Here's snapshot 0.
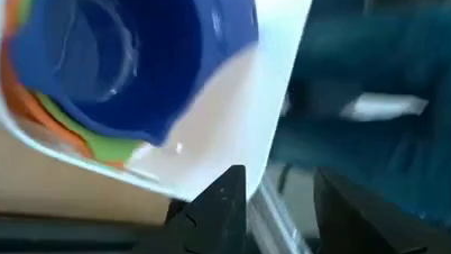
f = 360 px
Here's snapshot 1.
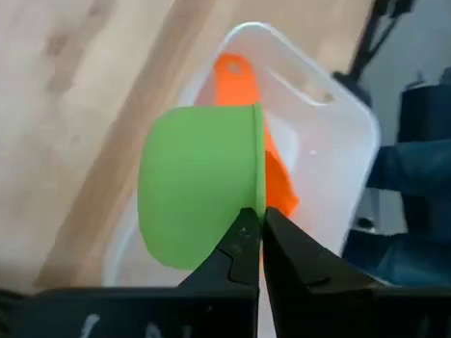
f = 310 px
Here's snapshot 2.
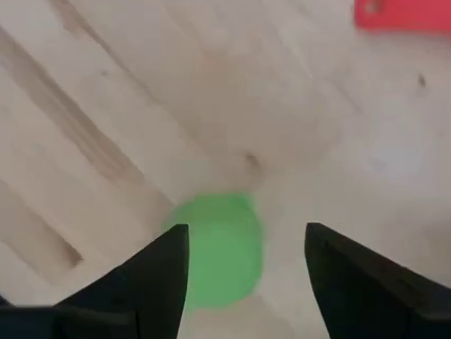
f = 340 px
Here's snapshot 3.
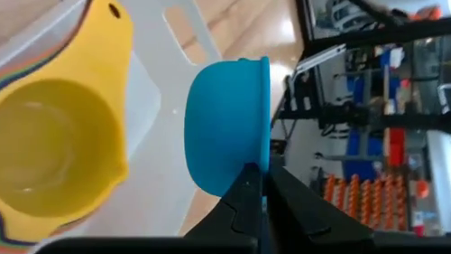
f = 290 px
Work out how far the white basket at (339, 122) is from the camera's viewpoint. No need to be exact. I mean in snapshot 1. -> 0.25 m
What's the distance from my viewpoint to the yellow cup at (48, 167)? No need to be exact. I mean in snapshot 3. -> 0.18 m
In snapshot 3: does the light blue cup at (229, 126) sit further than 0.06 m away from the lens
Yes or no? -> Yes
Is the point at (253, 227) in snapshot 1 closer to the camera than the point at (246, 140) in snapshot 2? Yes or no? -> Yes
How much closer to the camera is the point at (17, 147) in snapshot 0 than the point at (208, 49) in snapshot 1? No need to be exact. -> 0.08 m
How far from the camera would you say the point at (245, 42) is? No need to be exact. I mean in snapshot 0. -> 0.19 m
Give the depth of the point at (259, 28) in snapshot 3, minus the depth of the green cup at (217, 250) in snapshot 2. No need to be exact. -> 0.29 m
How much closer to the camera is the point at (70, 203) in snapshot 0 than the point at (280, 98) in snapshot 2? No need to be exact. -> 0.05 m
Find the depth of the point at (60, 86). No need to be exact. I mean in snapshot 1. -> 0.21 m
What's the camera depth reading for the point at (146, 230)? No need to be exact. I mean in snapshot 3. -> 0.28 m
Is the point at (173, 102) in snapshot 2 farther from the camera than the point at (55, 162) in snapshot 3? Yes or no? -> Yes
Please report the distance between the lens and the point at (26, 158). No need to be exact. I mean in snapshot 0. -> 0.18 m
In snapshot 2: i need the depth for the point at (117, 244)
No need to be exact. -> 0.28 m
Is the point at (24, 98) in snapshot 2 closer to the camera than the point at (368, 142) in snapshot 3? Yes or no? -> Yes
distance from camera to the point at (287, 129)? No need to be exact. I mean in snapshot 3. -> 3.18 m
